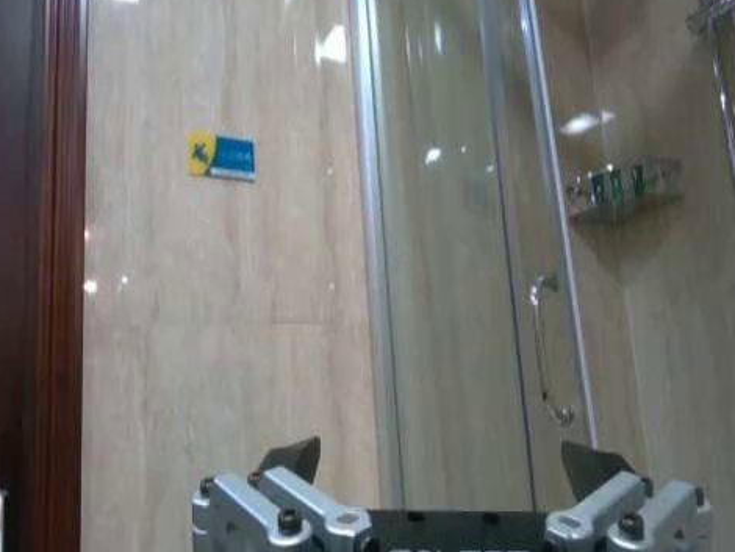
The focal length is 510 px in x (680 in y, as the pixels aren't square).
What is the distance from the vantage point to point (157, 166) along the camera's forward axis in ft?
3.098

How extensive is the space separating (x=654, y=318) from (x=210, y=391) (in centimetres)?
123.1

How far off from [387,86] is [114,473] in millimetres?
773

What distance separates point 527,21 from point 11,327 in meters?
0.911

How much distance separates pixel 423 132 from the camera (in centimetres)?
104.0

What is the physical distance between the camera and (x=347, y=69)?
1.159 metres

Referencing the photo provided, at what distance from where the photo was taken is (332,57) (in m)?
1.146

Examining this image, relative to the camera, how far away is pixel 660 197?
1.400 metres

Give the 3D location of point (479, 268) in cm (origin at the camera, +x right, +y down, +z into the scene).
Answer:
(18.7, -1.0, 82.0)

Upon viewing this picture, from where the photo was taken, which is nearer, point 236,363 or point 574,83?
point 236,363

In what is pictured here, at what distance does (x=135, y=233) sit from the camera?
910 millimetres

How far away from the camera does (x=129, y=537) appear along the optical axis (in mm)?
827

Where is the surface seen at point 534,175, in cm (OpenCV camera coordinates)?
(24.6, -11.1, 72.3)

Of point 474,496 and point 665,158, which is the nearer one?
point 474,496

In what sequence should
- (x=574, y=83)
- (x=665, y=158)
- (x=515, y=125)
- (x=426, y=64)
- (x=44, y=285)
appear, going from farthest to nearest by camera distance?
(x=574, y=83), (x=665, y=158), (x=426, y=64), (x=44, y=285), (x=515, y=125)

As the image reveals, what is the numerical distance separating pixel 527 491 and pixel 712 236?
3.185 ft

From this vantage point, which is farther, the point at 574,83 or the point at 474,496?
the point at 574,83

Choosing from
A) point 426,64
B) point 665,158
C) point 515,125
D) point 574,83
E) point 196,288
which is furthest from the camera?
point 574,83

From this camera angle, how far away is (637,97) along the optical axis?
149.8cm

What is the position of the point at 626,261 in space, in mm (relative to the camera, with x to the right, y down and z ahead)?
(816, -34, 1513)

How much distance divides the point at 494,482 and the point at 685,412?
34.31 inches

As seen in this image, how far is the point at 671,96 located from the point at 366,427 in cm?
114.5

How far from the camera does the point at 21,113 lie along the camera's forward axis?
954 millimetres
